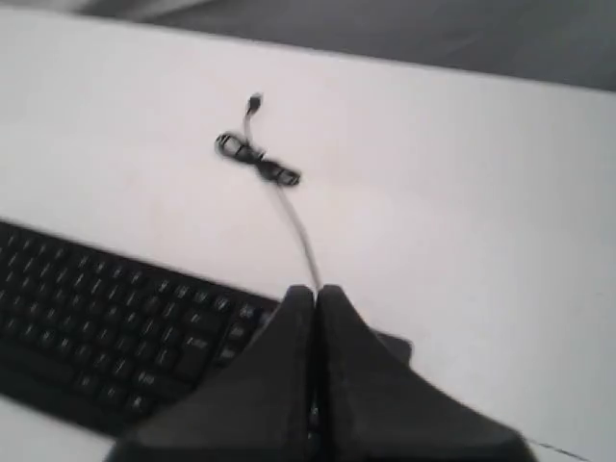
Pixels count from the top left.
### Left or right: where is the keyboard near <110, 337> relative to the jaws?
left

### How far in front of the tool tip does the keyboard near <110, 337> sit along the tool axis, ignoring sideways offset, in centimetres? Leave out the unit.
23.4

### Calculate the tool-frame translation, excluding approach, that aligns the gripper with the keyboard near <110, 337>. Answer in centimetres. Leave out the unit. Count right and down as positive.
-16.1, 16.1

